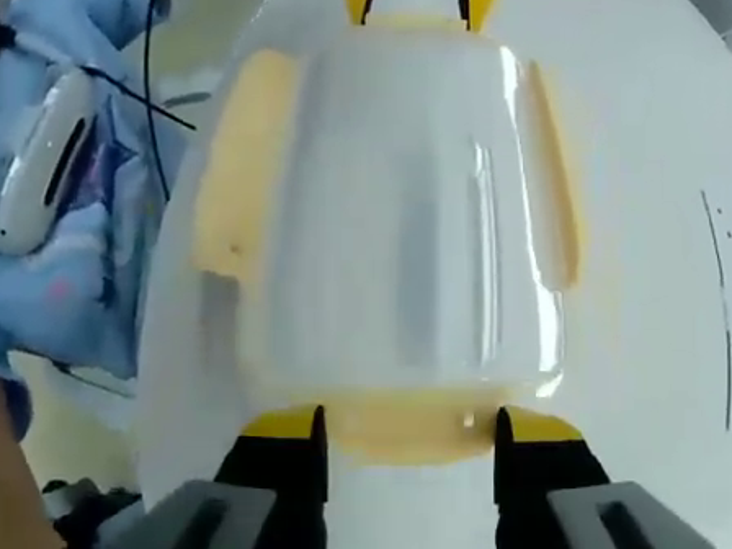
How far apart are the point at (567,420) and the point at (549,48) in real space, point to point? -> Approximately 40.3 centimetres.
What is the distance between the camera and the point at (549,48)? -> Approximately 30.5 centimetres.
Which one's nearer, the point at (196,316) or the point at (613,12)? -> The point at (196,316).
am i right that the point at (156,144) is further from camera than the point at (690,257)
Return a boolean. -> True
Give the depth of the point at (567,420) relative to the camera. -> Approximately 20.4 centimetres.
distance camera the point at (234,294) -> Approximately 22.9 centimetres.
